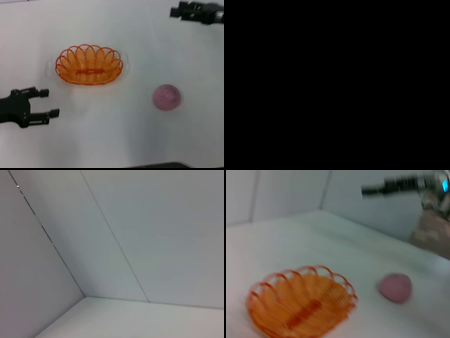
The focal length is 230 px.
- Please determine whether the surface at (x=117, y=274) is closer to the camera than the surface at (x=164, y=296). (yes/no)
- No
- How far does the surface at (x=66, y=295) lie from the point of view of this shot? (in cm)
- 103.1 cm
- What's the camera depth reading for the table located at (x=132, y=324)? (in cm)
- 67.2 cm
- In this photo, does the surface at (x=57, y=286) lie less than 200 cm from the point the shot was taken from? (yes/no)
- Yes
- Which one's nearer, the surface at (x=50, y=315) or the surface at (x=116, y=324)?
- The surface at (x=116, y=324)
